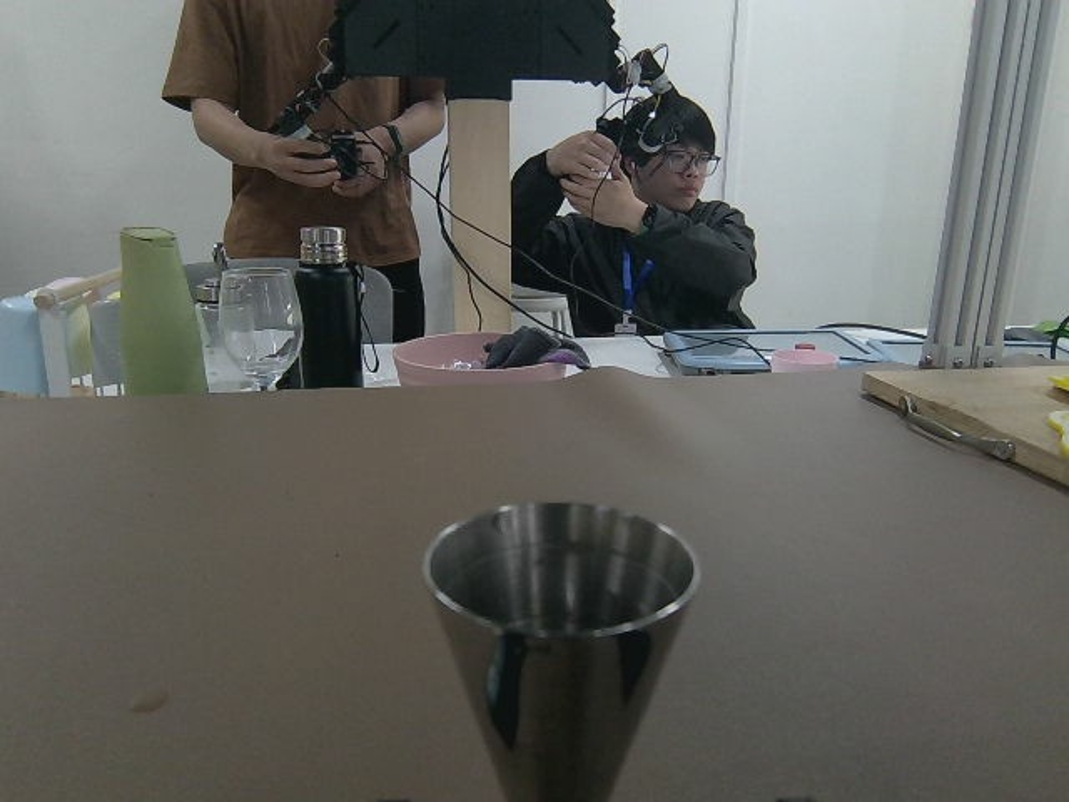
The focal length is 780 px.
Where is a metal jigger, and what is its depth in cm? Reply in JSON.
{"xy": [562, 597], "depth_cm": 15.5}
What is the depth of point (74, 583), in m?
0.35
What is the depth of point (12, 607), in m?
0.34
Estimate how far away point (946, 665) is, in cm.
29.9
